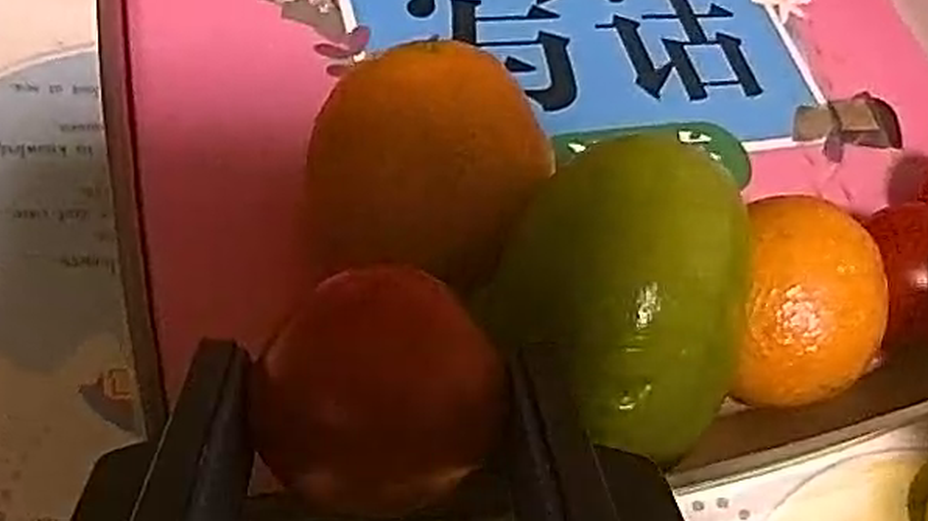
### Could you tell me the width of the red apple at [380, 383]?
~30mm

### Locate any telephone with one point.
no telephone visible

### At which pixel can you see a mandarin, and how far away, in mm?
[813, 297], 149mm

